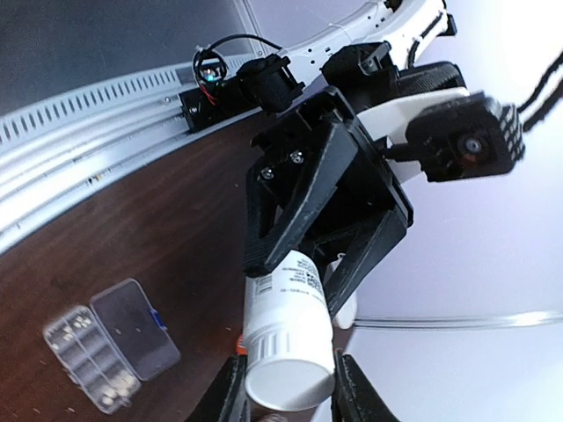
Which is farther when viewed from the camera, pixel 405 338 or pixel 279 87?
pixel 405 338

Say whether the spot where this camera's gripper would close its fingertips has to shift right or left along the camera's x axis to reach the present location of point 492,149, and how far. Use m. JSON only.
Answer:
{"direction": "right", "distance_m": 0.086}

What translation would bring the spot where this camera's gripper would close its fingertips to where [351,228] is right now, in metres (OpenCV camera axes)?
(0.035, -0.044, 0.072)

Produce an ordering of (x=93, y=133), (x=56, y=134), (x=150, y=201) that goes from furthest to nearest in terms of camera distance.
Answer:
(x=150, y=201) > (x=93, y=133) > (x=56, y=134)

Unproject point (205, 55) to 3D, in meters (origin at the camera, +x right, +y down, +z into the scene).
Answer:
(-0.142, -0.269, 0.467)

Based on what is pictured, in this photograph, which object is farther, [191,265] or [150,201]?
[191,265]

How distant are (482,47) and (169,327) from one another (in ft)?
2.384

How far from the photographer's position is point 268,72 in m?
0.395

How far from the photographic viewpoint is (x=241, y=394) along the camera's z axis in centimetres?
8.0

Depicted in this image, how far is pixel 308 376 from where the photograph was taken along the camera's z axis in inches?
3.17

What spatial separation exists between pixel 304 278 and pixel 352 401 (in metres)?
0.052

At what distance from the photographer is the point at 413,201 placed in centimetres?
66.5

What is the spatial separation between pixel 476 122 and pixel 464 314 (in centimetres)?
86.2

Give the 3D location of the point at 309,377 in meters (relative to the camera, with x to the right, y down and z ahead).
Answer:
(0.007, 0.051, 0.081)

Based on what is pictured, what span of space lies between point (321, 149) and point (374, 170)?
0.123 feet

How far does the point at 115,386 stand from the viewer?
278mm

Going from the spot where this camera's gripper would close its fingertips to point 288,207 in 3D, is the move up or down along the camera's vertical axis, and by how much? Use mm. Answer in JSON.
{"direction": "up", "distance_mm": 55}

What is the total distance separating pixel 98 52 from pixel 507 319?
1.106m

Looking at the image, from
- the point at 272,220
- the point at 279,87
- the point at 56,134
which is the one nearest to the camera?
the point at 272,220

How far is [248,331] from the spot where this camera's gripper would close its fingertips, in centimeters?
2.0

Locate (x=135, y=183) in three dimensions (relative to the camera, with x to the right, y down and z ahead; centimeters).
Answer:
(-19.6, -3.3, 35.7)

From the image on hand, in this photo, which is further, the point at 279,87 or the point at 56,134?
the point at 279,87

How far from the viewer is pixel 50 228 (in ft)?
0.843

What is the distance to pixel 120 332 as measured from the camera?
0.308m

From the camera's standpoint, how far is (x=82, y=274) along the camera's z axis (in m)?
0.282

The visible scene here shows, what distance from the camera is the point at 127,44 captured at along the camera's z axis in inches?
13.56

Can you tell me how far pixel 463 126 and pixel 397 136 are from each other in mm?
55
